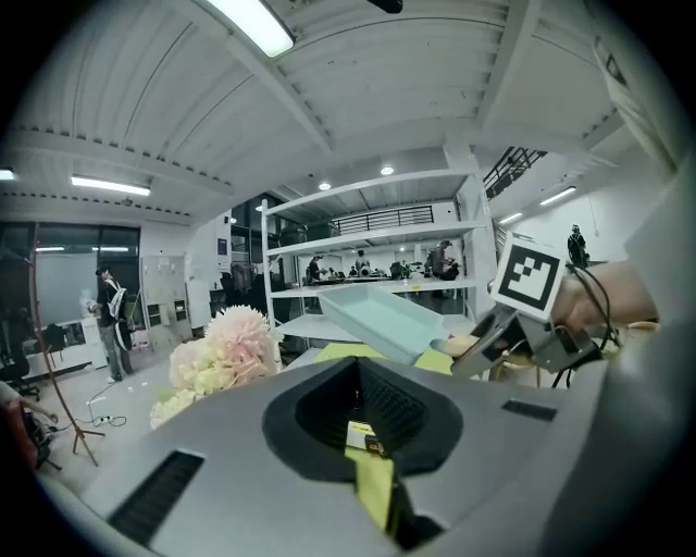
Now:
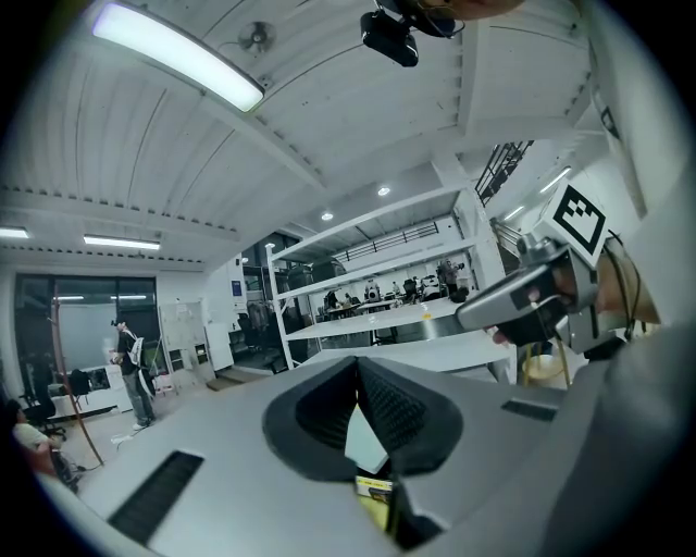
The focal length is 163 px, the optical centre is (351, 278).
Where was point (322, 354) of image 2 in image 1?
[305, 320]
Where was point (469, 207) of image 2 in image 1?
[472, 194]
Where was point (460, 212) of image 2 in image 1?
[462, 199]
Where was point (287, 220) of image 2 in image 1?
[282, 181]
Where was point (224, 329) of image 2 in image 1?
[205, 287]
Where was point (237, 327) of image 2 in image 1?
[219, 287]
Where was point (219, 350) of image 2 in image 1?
[198, 308]
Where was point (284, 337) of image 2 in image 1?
[269, 299]
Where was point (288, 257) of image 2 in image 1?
[283, 214]
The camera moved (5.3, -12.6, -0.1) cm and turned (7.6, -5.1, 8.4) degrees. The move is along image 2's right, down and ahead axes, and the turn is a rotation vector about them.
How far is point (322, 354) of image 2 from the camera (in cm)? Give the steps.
Match in image 1: (305, 320)
Lens distortion: small
Corrected for the turn = (305, 320) rotated by (-7.6, 5.1, -8.4) degrees = (327, 348)
Shift in y = 348 − 354 = -6 px, too small to triangulate
Depth ≈ 187.2 cm
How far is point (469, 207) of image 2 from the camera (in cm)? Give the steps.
Match in image 1: (472, 194)
Lens distortion: too large to triangulate
Depth ≈ 124.0 cm
